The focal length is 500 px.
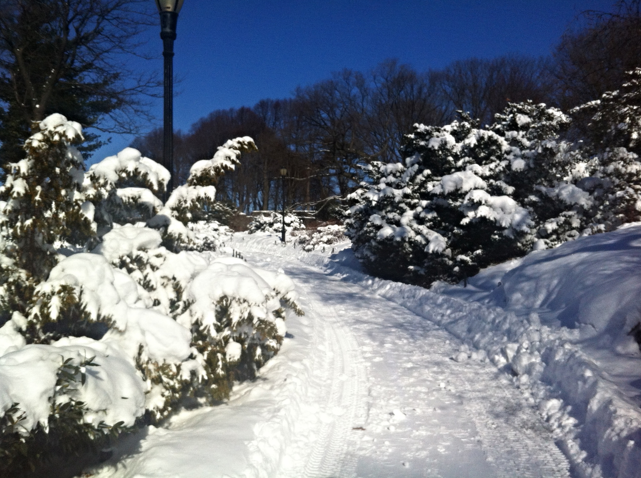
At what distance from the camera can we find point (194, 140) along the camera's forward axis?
2382cm

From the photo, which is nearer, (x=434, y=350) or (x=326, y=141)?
(x=434, y=350)

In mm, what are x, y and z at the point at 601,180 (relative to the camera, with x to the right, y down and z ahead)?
(7121, -1491, 12678)

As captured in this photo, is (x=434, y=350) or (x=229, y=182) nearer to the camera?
(x=434, y=350)

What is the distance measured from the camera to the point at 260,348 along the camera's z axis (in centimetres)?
560

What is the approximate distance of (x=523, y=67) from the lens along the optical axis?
36993 mm

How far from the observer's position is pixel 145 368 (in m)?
4.22

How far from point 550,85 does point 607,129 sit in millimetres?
5387

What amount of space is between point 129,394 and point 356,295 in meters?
10.1

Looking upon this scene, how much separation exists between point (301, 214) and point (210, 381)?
34.5m

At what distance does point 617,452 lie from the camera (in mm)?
3994

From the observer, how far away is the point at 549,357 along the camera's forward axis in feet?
20.8

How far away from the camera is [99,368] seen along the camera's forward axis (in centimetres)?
351

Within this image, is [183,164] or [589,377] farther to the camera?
[183,164]

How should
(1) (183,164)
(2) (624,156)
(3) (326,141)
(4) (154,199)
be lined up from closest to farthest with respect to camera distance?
(4) (154,199) → (2) (624,156) → (1) (183,164) → (3) (326,141)

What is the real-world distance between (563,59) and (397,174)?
19.2 ft

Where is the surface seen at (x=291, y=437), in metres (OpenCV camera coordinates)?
(-0.27, 1.84, 4.64)

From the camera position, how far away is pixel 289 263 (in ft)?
71.8

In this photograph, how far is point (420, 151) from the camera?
50.1ft

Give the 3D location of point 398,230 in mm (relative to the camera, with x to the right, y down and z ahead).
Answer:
(2248, -242, 14426)

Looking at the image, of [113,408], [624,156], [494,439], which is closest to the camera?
[113,408]

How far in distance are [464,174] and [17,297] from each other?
37.4 feet

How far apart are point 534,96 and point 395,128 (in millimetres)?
10888
